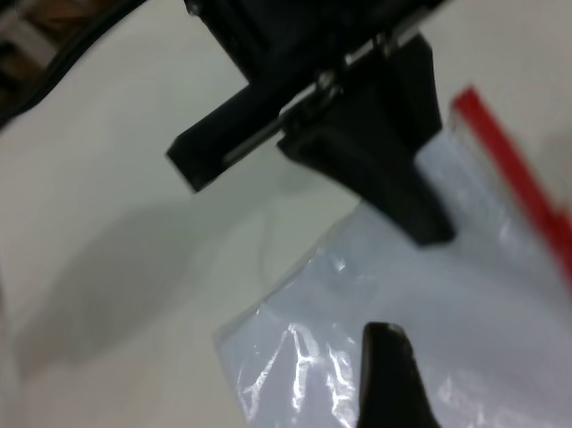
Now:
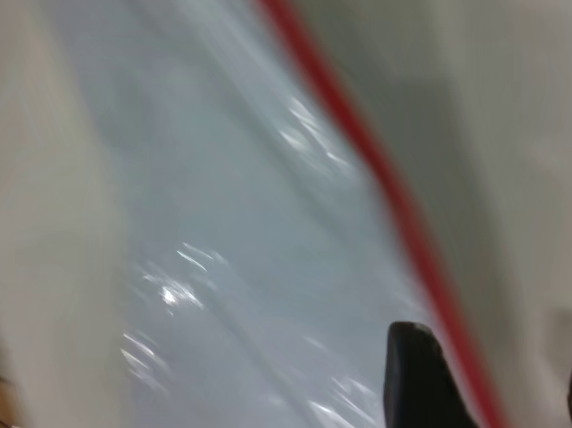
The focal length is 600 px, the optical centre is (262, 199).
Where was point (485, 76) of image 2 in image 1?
out of view
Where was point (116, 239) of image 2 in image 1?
out of view
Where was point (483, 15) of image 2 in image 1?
out of view
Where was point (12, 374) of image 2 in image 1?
out of view
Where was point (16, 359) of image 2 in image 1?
out of view
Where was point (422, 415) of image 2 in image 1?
on the gripper
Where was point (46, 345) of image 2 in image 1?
out of view
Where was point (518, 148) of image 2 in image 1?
out of view
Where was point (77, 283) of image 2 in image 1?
out of view
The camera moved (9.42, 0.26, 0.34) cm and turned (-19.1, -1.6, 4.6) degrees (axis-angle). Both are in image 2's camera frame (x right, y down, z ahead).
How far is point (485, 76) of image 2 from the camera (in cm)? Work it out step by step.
In image 1: out of view, so can't triangulate
Estimated depth ~ 27.2 cm
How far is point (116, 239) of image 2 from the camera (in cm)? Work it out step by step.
In image 1: out of view, so can't triangulate
Estimated depth ~ 39.2 cm
